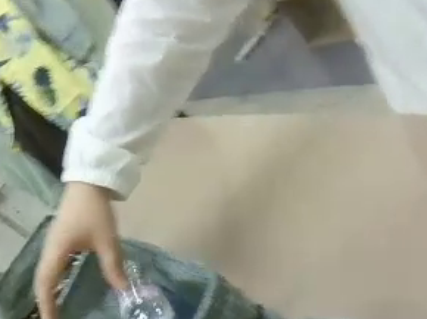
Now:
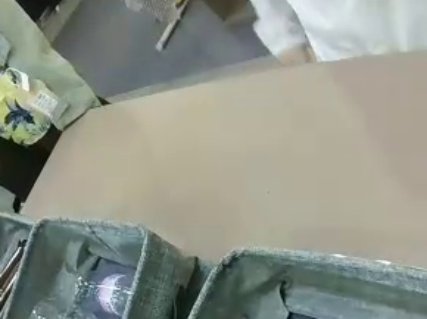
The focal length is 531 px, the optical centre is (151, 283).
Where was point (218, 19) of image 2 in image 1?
[303, 40]
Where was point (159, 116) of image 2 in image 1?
[239, 141]
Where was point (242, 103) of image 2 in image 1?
[330, 144]
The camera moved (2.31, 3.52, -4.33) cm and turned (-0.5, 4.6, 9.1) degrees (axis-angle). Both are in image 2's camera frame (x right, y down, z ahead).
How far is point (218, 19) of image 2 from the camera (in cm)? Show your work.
In image 1: (303, 40)
Lens distortion: too large to triangulate
Depth ≈ 273.1 cm
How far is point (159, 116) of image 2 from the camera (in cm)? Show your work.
In image 1: (239, 141)
Lens distortion: too large to triangulate
Depth ≈ 89.8 cm
